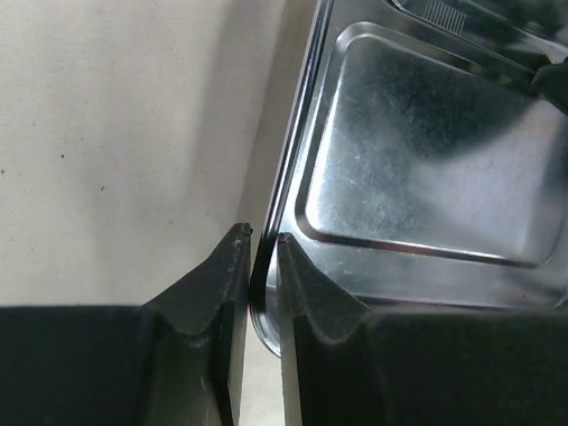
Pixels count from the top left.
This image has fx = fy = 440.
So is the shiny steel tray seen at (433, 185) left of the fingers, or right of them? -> Right
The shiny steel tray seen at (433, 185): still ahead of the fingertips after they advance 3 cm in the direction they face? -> Yes
